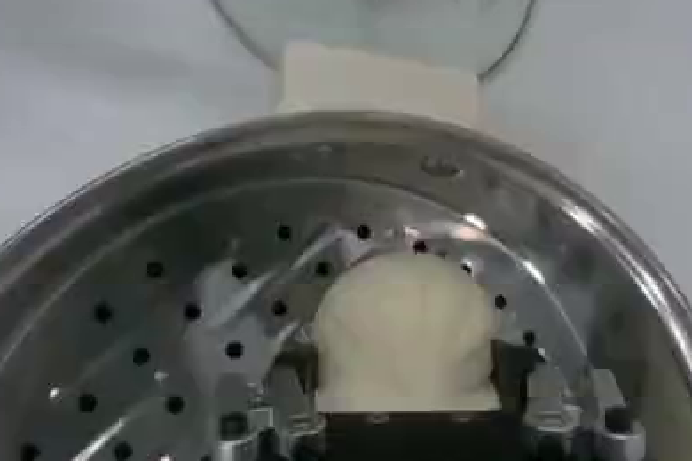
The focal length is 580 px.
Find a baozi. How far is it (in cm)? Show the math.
Pixel: (405, 335)
Edge pixels: (313, 333), (495, 330)
Size in the image = √((495 - 313)² + (333 - 330)²) = 182 px
Real size ≈ 5.9 cm
Distance = focal length · real size / size in the image = 580 · 5.9 / 182 = 18.8 cm
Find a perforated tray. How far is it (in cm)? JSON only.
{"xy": [146, 375], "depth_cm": 22.3}
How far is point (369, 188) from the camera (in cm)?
25.8
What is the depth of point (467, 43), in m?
0.451
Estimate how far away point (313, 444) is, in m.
0.125
